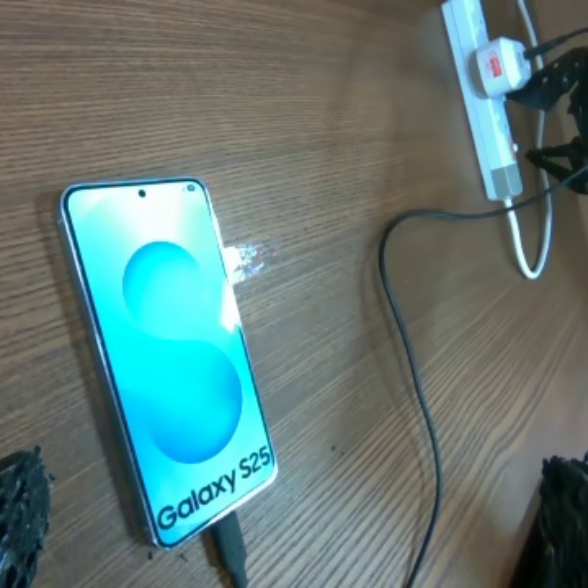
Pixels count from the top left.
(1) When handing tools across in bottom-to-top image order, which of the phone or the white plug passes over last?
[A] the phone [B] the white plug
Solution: B
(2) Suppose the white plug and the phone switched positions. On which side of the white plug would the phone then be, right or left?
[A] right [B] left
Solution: A
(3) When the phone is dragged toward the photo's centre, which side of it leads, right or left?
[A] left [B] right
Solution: B
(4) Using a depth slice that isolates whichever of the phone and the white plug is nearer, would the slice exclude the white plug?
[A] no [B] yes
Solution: B
